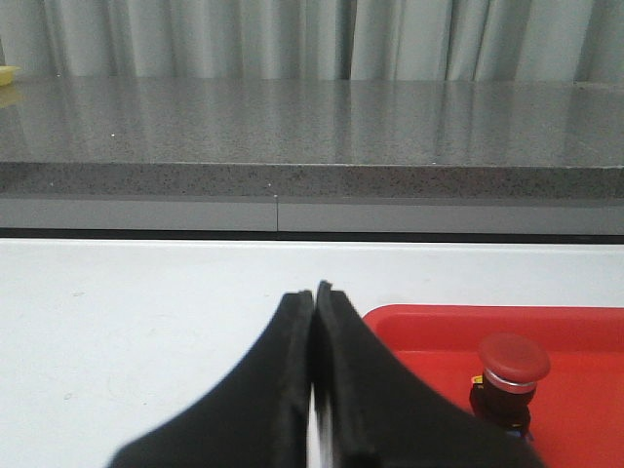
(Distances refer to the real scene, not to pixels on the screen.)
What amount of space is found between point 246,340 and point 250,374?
0.340 metres

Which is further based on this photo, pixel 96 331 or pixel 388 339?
pixel 96 331

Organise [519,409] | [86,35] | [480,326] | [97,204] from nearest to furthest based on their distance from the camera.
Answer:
[519,409], [480,326], [97,204], [86,35]

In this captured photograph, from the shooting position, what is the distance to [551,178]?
52.7 cm

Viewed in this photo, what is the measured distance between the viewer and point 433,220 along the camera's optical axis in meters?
0.568

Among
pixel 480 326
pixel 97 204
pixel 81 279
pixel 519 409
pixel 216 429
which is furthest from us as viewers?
pixel 97 204

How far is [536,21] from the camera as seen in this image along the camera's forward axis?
1.052m

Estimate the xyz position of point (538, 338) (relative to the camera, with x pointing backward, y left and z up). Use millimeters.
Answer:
(-388, -182, -102)

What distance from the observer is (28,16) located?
1.021 metres

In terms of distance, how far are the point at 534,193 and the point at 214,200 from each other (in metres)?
0.364

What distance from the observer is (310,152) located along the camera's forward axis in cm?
57.5

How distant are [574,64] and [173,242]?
95.6 cm

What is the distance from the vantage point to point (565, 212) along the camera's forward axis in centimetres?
55.0

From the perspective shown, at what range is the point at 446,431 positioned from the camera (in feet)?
0.206

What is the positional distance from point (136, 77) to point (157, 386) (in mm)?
885

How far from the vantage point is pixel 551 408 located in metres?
0.336

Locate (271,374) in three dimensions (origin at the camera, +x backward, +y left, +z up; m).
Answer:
(-0.079, 0.007, -0.027)

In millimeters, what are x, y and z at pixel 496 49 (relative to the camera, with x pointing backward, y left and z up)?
(-1056, -403, 357)

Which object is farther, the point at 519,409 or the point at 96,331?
the point at 96,331

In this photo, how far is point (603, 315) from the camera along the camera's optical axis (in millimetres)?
387

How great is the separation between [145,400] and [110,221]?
28.9 cm

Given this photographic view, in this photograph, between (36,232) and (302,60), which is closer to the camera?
(36,232)

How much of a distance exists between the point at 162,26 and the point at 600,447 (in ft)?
3.464
